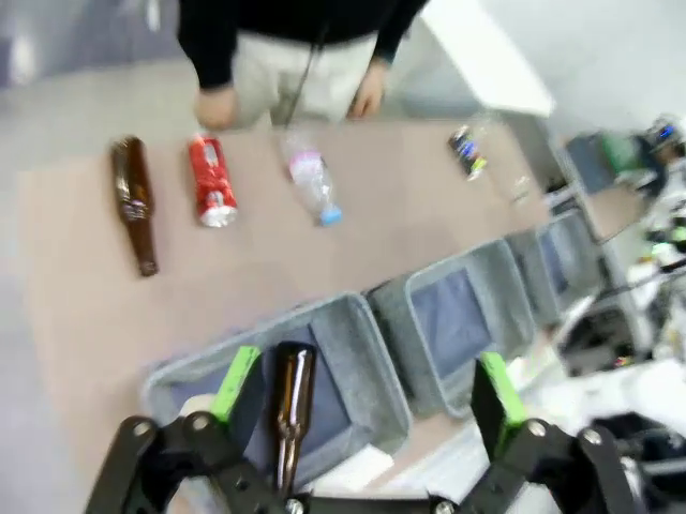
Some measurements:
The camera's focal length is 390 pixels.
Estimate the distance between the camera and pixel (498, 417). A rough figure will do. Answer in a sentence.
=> From the lens, pixel (498, 417) is about 11 centimetres away.
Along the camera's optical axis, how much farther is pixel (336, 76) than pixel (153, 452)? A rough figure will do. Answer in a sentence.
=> Along the optical axis, pixel (336, 76) is offset behind pixel (153, 452) by 55 centimetres.
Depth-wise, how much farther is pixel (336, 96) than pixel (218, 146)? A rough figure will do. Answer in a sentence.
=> Along the optical axis, pixel (336, 96) lies beyond pixel (218, 146) by 17 centimetres.
